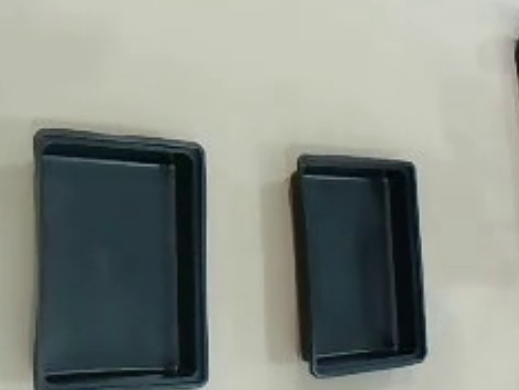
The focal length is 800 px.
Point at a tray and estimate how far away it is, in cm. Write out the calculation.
Location: (120, 202)
Edges: (38, 264), (205, 264)
Span in the image = 205 - 38 = 167 px
Real span ~ 12.7 cm
Depth = focal length * real span / span in the image = 800 * 12.7 / 167 = 60.8 cm
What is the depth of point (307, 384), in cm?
69.5
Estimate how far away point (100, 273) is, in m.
0.602
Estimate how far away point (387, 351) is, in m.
0.736
